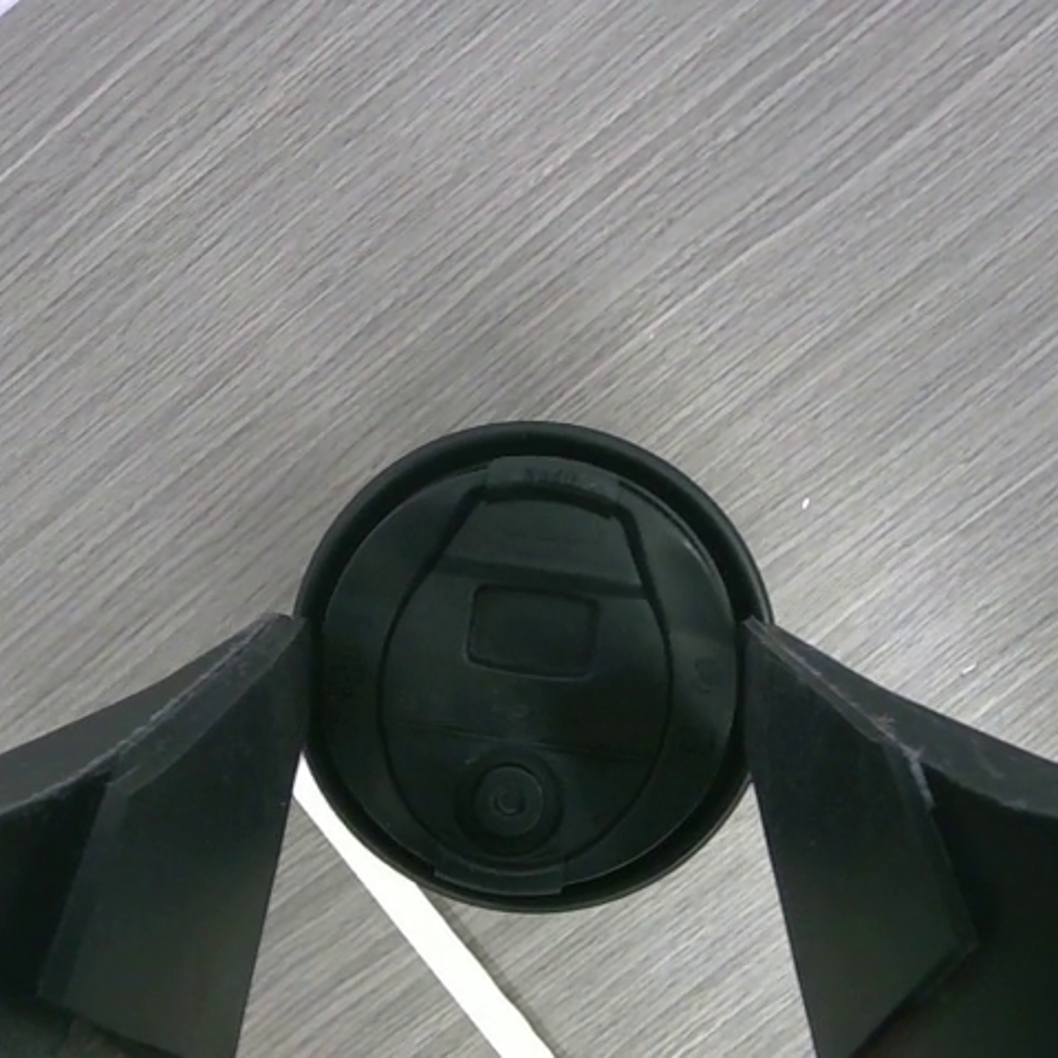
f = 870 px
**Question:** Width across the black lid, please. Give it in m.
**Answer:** roughly 0.073 metres

